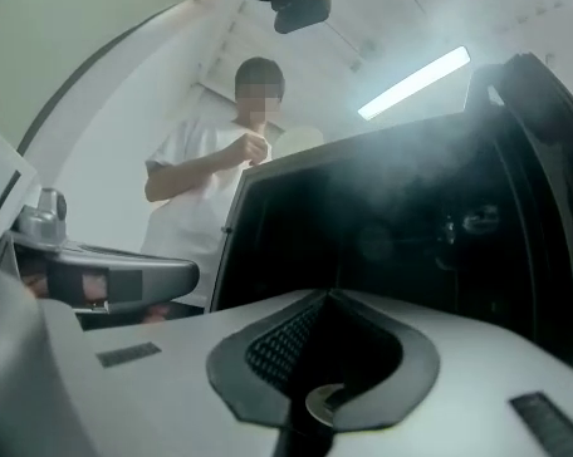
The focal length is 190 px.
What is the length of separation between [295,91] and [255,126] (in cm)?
174.1

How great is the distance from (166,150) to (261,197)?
1.285ft

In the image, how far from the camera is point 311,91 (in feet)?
5.858

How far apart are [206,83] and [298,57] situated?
3.572 feet

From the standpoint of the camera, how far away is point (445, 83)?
114.4 centimetres

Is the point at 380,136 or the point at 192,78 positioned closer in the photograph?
the point at 380,136

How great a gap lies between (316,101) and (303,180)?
2221mm

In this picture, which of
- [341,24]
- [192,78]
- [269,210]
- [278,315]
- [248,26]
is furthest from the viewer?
[192,78]

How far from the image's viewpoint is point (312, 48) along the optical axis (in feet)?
4.284

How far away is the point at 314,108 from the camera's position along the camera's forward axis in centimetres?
202.1

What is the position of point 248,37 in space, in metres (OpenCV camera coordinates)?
(-0.479, -1.791, 1.310)

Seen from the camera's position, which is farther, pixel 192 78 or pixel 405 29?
pixel 192 78

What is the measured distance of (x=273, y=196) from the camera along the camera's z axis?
280 mm

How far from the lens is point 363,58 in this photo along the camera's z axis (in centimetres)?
102.3

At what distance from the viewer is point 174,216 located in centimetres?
45.3

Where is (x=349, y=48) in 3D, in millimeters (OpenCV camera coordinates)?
(508, -1646, 1206)

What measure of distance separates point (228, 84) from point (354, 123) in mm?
1644

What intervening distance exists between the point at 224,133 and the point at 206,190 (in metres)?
0.202

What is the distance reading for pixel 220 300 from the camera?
0.812 ft

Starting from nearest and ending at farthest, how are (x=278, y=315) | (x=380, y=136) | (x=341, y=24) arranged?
(x=278, y=315), (x=380, y=136), (x=341, y=24)

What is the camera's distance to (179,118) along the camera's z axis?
171.9 cm

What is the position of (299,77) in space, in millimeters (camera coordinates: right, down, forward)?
(74, -1600, 1651)

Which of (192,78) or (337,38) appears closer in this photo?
(337,38)
